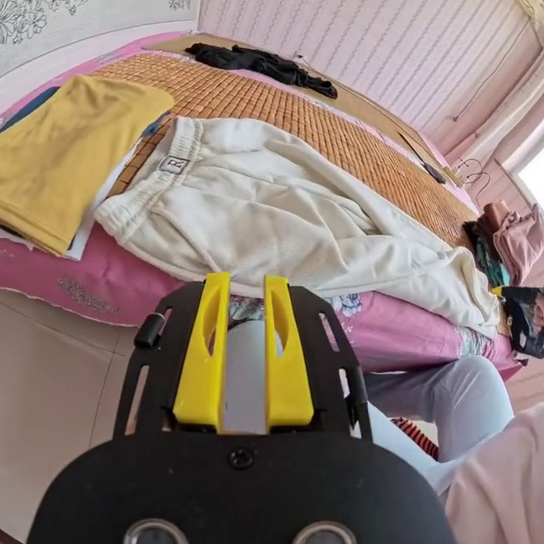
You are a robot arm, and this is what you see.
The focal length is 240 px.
please estimate depth for the point at <411, 142>
Roughly is fine.
1.56 m
Checking: how far is the point at <197, 139> from my camera right now? Roughly is fine.
0.47 m
Measure the straight-line distance from the point at <197, 139> to the point at <240, 69>. Roughly is fine.
0.94 m
